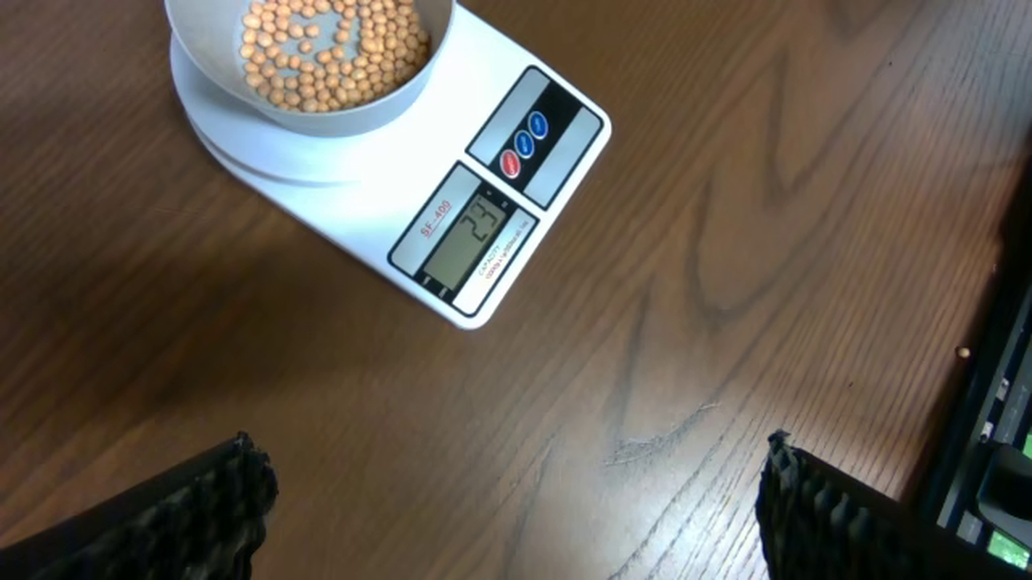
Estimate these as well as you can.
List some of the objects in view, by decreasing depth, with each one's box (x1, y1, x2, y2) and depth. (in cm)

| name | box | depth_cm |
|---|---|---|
| white digital kitchen scale | [171, 6, 611, 329] | 27.9 |
| gray bowl | [164, 0, 456, 137] | 22.9 |

